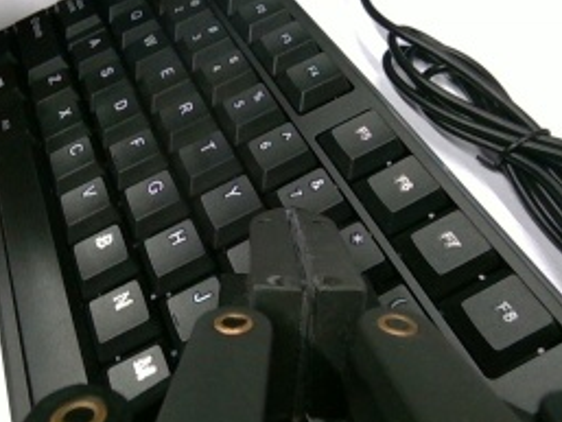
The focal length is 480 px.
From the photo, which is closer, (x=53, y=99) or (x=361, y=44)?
(x=53, y=99)

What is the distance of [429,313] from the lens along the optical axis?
0.363 ft

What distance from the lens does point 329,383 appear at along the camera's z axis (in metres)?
0.075

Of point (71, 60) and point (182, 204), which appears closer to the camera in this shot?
point (182, 204)

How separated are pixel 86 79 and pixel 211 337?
135mm

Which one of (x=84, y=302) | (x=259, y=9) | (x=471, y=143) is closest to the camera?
(x=84, y=302)

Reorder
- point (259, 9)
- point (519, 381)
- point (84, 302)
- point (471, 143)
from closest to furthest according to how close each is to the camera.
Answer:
point (519, 381)
point (84, 302)
point (471, 143)
point (259, 9)

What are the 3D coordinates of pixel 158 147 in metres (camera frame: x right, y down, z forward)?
(-0.039, -0.020, 0.149)

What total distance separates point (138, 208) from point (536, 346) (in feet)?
0.337

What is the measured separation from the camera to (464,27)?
0.182 meters

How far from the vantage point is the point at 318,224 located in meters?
0.089

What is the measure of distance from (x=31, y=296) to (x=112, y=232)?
0.091ft

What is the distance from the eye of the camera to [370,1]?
0.589 feet

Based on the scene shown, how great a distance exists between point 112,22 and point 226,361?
0.162 meters

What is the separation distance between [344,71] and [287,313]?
0.338 feet

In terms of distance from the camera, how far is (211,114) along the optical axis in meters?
0.154

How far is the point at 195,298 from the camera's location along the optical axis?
117 mm

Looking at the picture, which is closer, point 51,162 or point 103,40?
point 51,162

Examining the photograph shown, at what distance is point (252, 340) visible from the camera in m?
0.063

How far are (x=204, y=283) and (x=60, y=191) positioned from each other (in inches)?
2.33

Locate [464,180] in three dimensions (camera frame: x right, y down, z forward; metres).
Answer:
(0.055, -0.009, 0.149)

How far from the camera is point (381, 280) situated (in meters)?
0.116

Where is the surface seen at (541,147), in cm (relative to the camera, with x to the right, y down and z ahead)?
(7.1, -1.8, 13.7)
